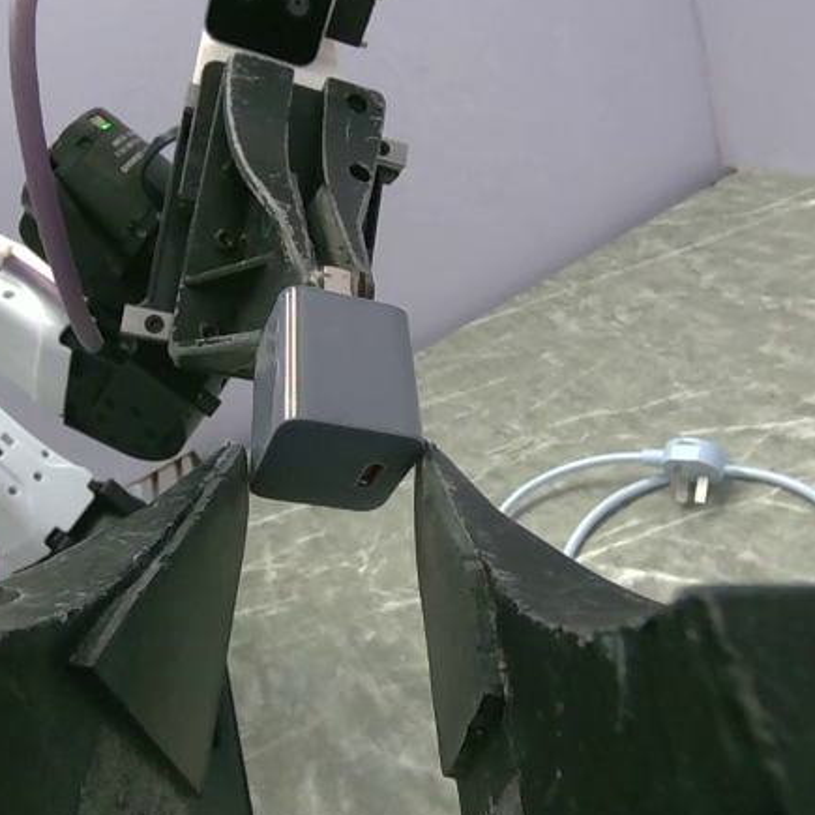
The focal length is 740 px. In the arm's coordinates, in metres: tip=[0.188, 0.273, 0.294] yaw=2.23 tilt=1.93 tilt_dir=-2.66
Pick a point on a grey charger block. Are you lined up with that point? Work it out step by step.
Grey charger block: at (336, 386)
Where the gripper would land if lowered vertically: (326, 464)
Offset right in the image ≈ 0.010 m
Offset up in the image ≈ -0.007 m (as if seen from straight overhead; perspective puts the point's pixel above the landing spot)
Image right, in the arm's axes = (cos(yaw), sin(yaw)) = (cos(2.23), sin(2.23)) = (-0.612, 0.790)
Image up, in the arm's axes = (-sin(yaw), cos(yaw)) = (-0.790, -0.612)
Move = offset right · image right + offset up · image up = 0.010 · (-0.612, 0.790) + (-0.007) · (-0.790, -0.612) = (-0.001, 0.012) m
Target = tip + move = (0.188, 0.273) + (-0.001, 0.012) = (0.187, 0.285) m
Length of the move = √((-0.001)² + 0.012²) = 0.012 m
Lined up (within 0.02 m)? 0.012 < 0.02, so yes
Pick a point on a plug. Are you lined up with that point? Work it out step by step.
Plug: at (696, 461)
Where the gripper would land if lowered vertically: (326, 464)
Offset right in the image ≈ 0.123 m
Offset up in the image ≈ 0.255 m
Image right, in the arm's axes = (cos(yaw), sin(yaw)) = (cos(2.23), sin(2.23)) = (-0.612, 0.790)
Image up, in the arm's axes = (-sin(yaw), cos(yaw)) = (-0.790, -0.612)
Move = offset right · image right + offset up · image up = 0.123 · (-0.612, 0.790) + 0.255 · (-0.790, -0.612) = (-0.277, -0.059) m
Target = tip + move = (0.188, 0.273) + (-0.277, -0.059) = (-0.089, 0.214) m
Length of the move = √((-0.277)² + (-0.059)²) = 0.283 m
Lined up (within 0.02 m)? 0.283 ≥ 0.02, so no
